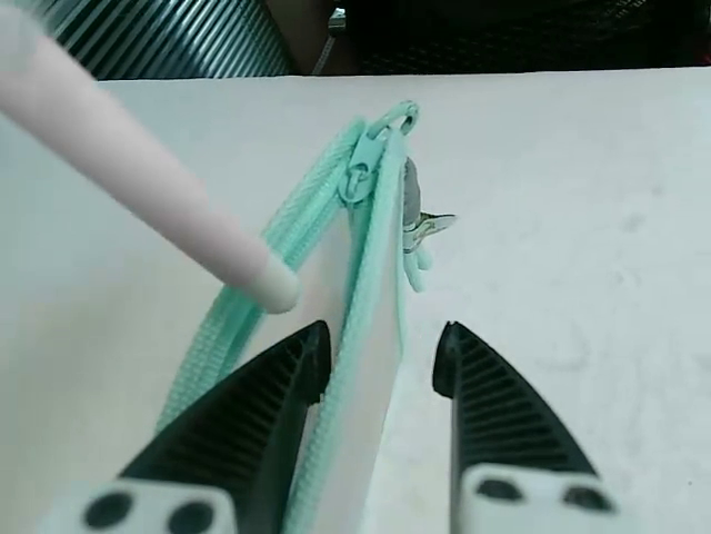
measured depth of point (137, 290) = 38 cm
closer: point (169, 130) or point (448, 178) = point (448, 178)
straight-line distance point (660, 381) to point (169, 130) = 44 cm
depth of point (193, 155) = 45 cm
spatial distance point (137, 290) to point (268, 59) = 94 cm
